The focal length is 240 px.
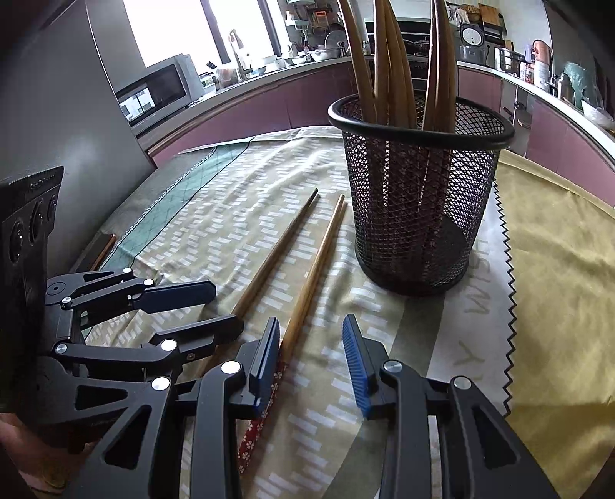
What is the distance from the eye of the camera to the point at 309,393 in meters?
0.109

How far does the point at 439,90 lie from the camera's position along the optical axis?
0.086m

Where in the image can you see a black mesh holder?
[418, 191]

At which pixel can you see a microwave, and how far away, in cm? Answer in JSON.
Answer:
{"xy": [158, 93], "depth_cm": 57.4}

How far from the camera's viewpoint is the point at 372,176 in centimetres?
9.1

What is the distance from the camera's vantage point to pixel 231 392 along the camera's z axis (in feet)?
0.230

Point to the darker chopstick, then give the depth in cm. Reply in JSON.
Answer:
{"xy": [276, 253], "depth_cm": 17.2}

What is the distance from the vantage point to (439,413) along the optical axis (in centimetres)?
6.2

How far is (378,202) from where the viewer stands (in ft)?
0.327

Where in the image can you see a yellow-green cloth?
(557, 269)

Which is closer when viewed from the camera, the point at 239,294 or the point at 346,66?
the point at 239,294

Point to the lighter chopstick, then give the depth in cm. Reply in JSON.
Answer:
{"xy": [311, 280], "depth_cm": 14.8}

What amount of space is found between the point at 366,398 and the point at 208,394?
0.053 m

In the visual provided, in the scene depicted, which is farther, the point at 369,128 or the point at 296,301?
the point at 296,301

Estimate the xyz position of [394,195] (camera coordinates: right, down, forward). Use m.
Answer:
(0.035, -0.029, 0.089)

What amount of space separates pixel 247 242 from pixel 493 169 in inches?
7.03

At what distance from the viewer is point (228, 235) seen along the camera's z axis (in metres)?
0.205

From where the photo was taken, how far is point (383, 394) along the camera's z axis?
0.069 m

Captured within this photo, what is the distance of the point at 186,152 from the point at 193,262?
385 mm

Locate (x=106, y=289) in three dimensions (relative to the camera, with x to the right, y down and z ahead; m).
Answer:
(-0.133, 0.016, 0.112)

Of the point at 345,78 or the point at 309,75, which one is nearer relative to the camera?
the point at 309,75

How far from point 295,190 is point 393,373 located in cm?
19.3
